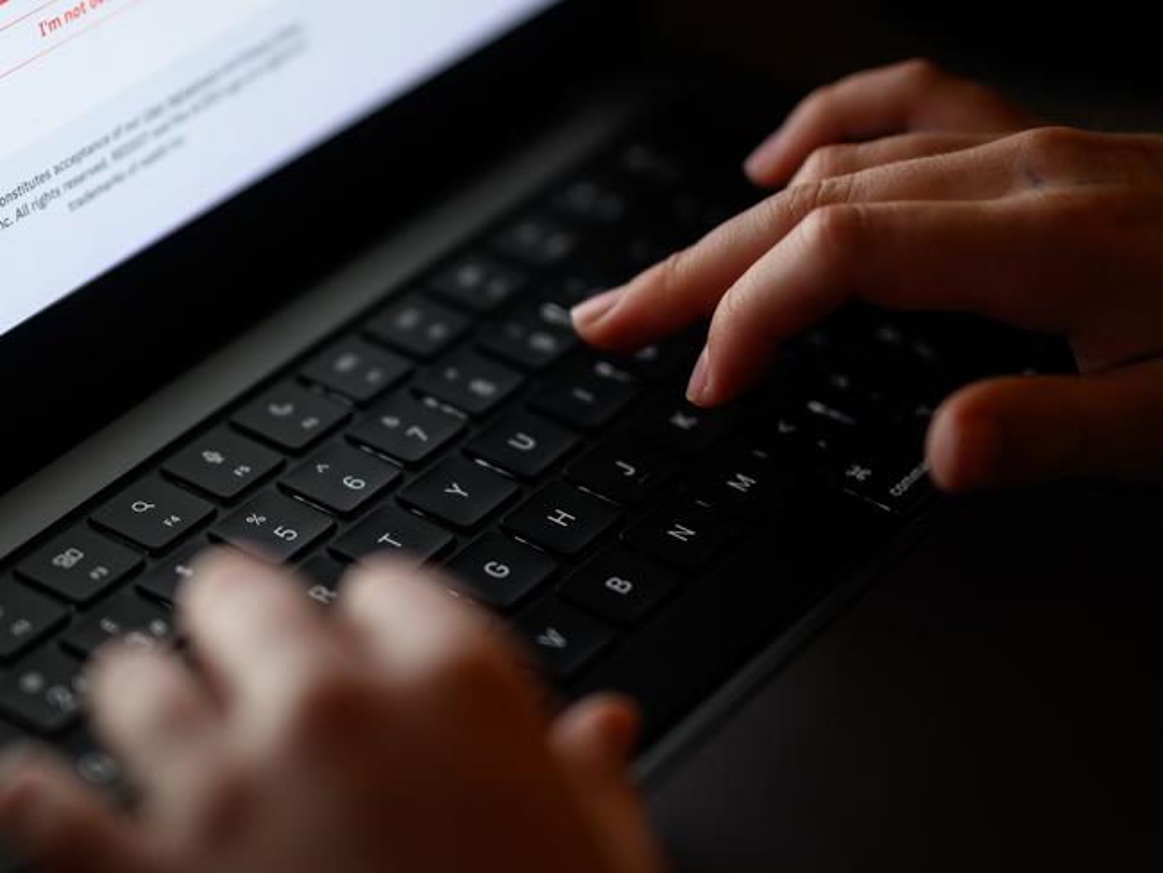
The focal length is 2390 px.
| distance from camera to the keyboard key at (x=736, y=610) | 47.5 centimeters |
